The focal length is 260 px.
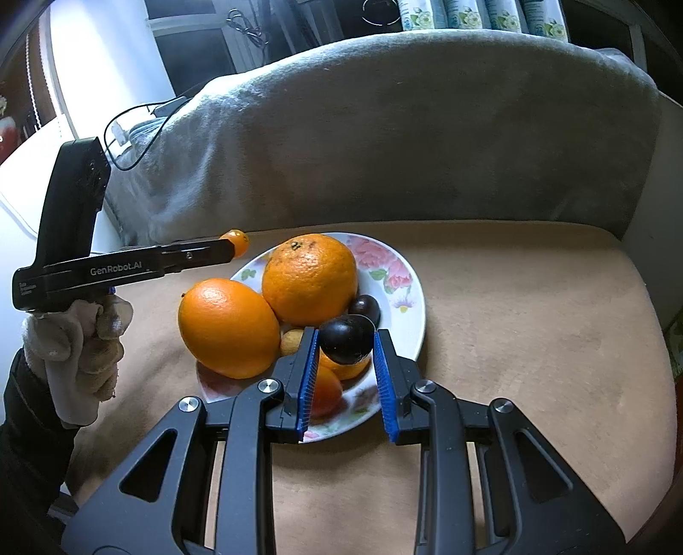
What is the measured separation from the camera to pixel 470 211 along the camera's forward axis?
0.218 meters

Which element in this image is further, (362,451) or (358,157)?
(358,157)

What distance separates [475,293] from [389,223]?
10.8cm

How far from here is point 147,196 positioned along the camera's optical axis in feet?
0.970

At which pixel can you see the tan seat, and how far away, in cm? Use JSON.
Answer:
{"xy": [533, 341], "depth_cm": 14.1}

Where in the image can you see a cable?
(129, 168)

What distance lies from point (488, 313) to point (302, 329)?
5.28 inches

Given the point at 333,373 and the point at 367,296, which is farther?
the point at 367,296

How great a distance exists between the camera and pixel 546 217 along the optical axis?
0.193m

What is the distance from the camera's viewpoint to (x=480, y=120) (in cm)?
15.7

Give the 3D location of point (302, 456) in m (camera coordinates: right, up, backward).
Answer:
(-0.026, -0.116, -0.133)

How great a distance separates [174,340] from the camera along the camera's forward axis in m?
0.234

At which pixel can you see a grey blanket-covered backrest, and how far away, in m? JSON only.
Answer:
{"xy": [405, 136], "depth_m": 0.186}

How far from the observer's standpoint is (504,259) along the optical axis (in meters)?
0.190

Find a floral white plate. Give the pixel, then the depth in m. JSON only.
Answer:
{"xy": [412, 299], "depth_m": 0.167}

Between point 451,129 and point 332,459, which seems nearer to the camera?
point 332,459

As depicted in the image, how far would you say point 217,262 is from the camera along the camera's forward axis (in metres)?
0.175

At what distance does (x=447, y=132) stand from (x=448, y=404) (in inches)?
7.40

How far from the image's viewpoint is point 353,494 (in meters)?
0.109

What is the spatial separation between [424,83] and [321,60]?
8.0 centimetres

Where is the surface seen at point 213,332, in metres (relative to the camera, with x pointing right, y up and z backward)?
(-0.077, -0.037, -0.140)

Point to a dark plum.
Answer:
[365, 309]
